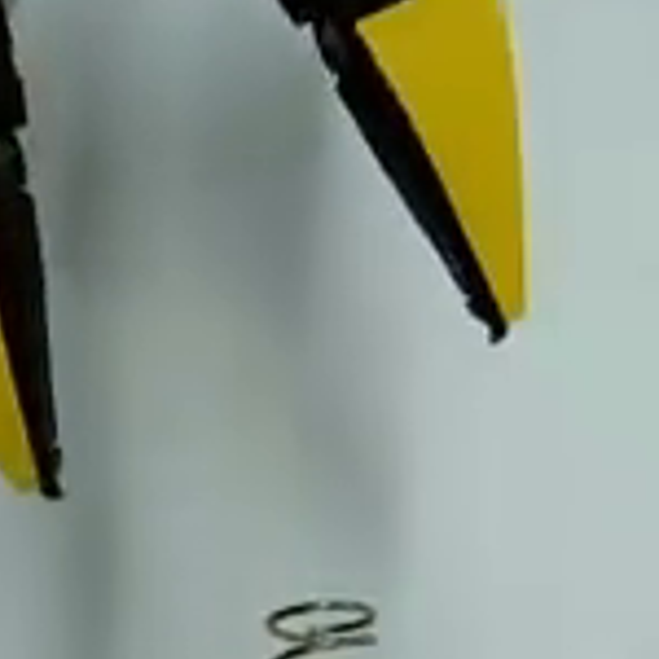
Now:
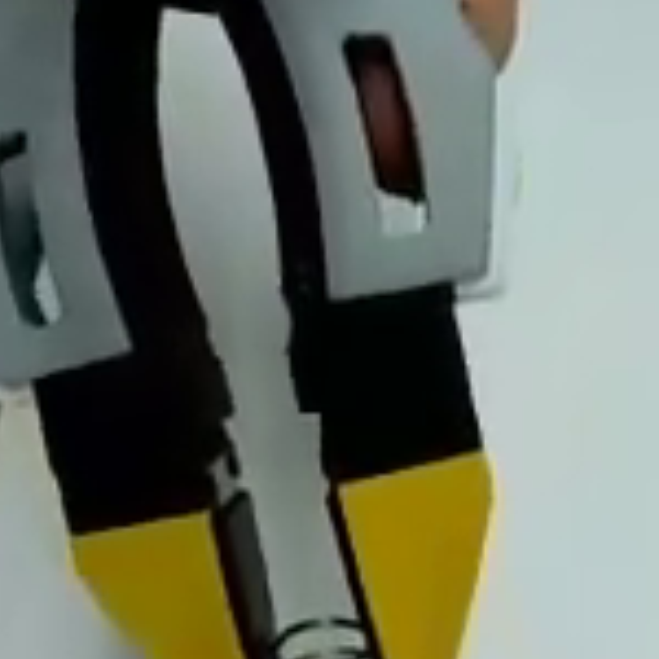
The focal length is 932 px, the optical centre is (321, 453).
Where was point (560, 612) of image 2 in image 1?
[512, 436]
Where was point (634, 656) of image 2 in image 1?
[596, 478]
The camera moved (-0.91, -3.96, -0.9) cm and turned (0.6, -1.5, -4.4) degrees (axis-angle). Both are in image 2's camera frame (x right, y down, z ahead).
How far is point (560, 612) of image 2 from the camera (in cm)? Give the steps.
Same point in image 1: (512, 436)
Lens distortion: too large to triangulate
Depth by eye ≈ 23.7 cm
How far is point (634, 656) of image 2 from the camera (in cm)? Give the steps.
Same point in image 1: (596, 478)
Lens distortion: too large to triangulate
Depth by eye ≈ 23.3 cm
